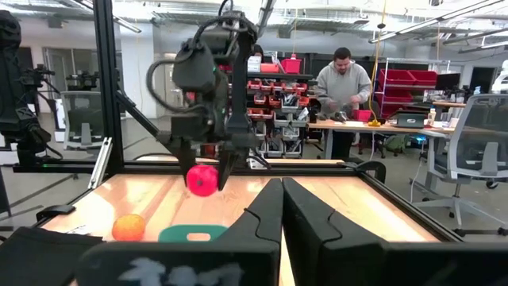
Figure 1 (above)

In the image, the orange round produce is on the left.
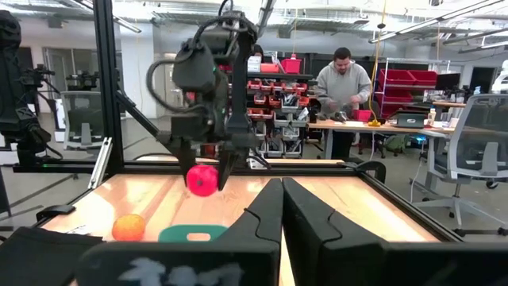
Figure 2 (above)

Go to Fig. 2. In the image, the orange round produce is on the left.
